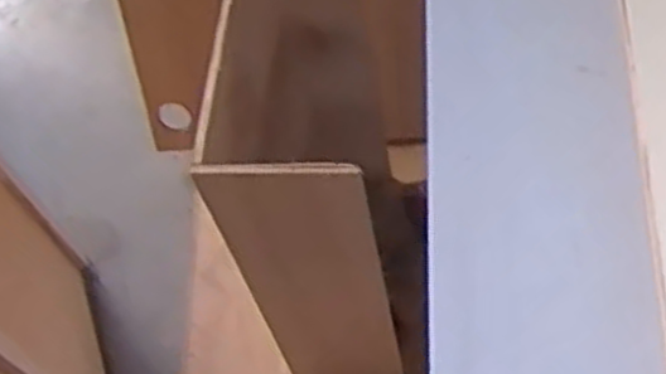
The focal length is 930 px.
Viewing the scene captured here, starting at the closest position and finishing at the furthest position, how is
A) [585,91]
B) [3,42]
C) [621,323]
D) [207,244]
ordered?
1. [621,323]
2. [585,91]
3. [207,244]
4. [3,42]

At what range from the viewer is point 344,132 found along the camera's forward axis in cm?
147.6

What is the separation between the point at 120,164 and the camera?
2.042 metres

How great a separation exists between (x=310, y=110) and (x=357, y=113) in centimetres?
7.3

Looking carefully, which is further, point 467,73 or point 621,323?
point 467,73

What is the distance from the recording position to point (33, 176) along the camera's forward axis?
2.024 m

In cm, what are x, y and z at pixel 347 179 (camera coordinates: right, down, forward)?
(1.6, -0.8, 101.1)

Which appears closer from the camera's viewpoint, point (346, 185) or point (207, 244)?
point (346, 185)

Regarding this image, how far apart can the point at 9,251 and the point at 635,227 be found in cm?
114.2

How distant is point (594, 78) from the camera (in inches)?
34.68

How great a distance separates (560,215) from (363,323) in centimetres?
46.6

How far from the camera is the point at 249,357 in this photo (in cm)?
150.7

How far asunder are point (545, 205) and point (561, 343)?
0.132 m

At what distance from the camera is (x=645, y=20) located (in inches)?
34.91

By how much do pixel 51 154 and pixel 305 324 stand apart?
98.0 cm

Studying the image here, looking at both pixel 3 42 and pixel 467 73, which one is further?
pixel 3 42

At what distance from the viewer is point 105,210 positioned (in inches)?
79.93

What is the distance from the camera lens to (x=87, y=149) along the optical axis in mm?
2049

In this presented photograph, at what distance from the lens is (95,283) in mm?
1735

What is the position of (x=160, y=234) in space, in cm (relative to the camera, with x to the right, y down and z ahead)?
(-31.6, 8.8, 174.9)

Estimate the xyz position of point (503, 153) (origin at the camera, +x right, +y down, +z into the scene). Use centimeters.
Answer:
(16.0, -3.2, 86.3)

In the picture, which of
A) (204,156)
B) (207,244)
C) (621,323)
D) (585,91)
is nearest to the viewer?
(621,323)

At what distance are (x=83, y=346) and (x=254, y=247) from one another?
0.768 meters
